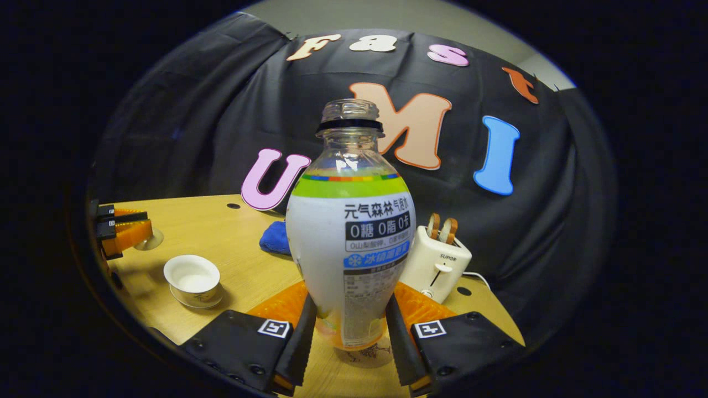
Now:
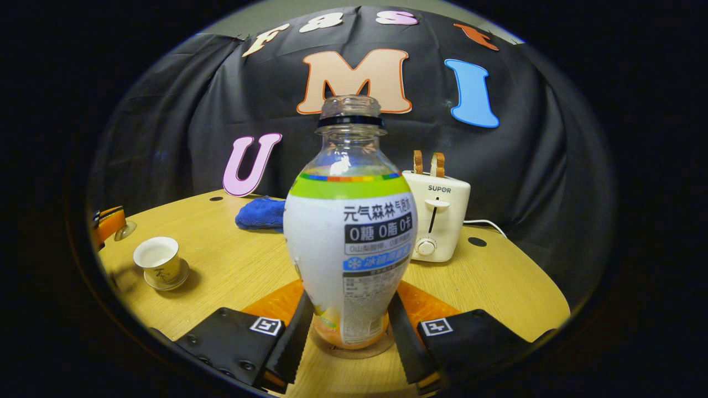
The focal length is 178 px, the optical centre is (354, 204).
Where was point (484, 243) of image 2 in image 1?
[470, 293]
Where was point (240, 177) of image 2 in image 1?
[261, 190]
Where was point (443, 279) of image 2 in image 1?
hidden
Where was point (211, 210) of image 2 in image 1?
[229, 220]
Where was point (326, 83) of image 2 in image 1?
hidden
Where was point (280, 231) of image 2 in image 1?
hidden
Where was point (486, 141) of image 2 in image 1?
[496, 207]
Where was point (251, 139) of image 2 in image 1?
[278, 154]
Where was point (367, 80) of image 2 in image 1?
[406, 128]
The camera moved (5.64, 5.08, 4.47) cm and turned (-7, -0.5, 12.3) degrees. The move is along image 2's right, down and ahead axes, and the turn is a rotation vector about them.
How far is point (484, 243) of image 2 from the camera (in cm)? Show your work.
In image 1: (470, 293)
Lens distortion: too large to triangulate
Depth by eye ≈ 27.9 cm
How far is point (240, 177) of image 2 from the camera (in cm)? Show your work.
In image 1: (261, 190)
Lens distortion: too large to triangulate
Depth by eye ≈ 55.6 cm
